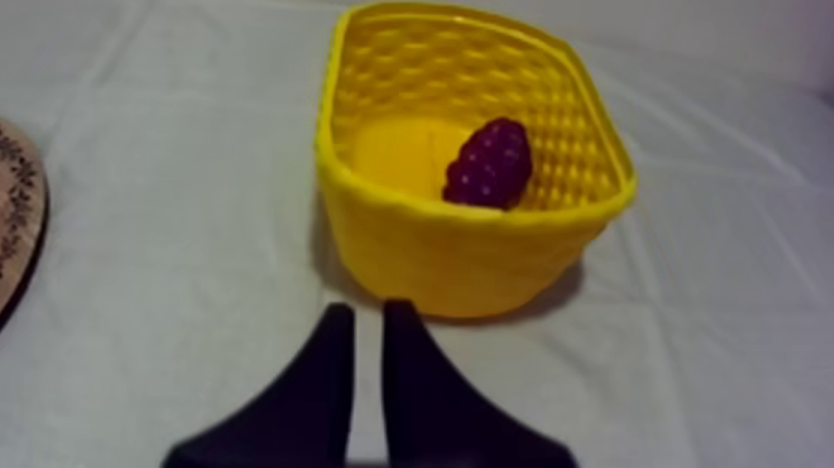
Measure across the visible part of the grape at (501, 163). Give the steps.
Real size ≈ 5.1 cm
Edge pixels: (458, 156), (531, 169)
Size in pixels = √((531 − 458)² + (169 − 156)²) = 74 px
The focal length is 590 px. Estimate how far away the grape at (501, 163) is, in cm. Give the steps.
Depth = focal length × real size / size in pixels = 590 × 5.1 / 74 = 40.7 cm
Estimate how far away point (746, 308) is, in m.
0.385
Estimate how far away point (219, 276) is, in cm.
35.7
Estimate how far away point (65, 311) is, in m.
0.318
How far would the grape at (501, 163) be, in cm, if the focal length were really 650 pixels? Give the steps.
Depth = focal length × real size / size in pixels = 650 × 5.1 / 74 = 44.8 cm
